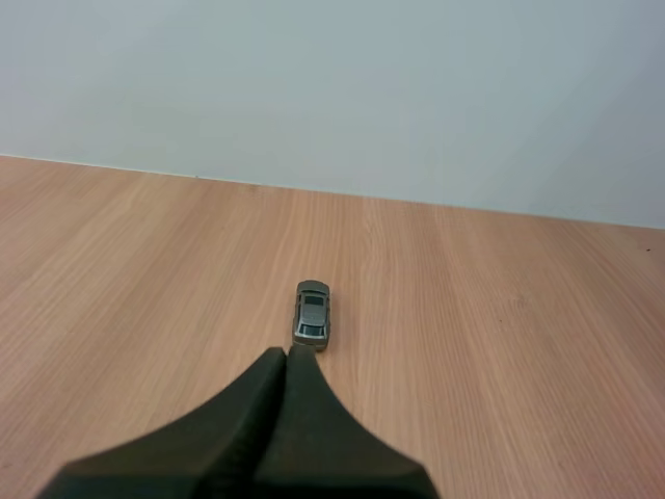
What's the front-to-back distance from point (36, 299) to point (348, 124), relative to the camera? A rough figure will do.

14 cm.

What's the front-to-back distance from point (460, 282) to point (628, 216), relative to the camera? A rough figure will do.

11 cm.

What's the front-to-back distance from point (448, 335) to point (576, 292), relative to the camera? A rough figure will do.

6 cm.

How far from the camera would you say point (123, 63) is? A rough figure will do.

41 cm.

Please estimate how far point (628, 216) lies from point (460, 282). A rough figure will do.

27 cm.

Determine the distance from point (123, 63) to point (348, 124). A rough figure will do.

24 cm.

